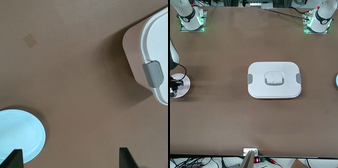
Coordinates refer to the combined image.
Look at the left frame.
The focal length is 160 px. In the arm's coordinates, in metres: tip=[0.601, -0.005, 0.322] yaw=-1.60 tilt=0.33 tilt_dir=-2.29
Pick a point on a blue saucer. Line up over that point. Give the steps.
Blue saucer: pixel (10, 134)
Going straight down, the gripper lands at: (49, 79)
Offset right in the image ≈ -0.127 m
Offset up in the image ≈ -0.157 m
Image right, in the arm's axes = (cos(yaw), sin(yaw)) = (cos(-1.60), sin(-1.60)) = (-0.029, -1.000)
Image up, in the arm's axes = (-sin(yaw), cos(yaw)) = (1.000, -0.029)
Move = offset right × image right + offset up × image up = -0.127 × (-0.029, -1.000) + (-0.157) × (1.000, -0.029) = (-0.153, 0.132) m
New position = tip + move = (0.601, -0.005) + (-0.153, 0.132) = (0.448, 0.127) m
Distance to move = √((-0.153)² + 0.132²) = 0.202 m
Already lined up (within 0.02 m)? 0.202 ≥ 0.02, so no
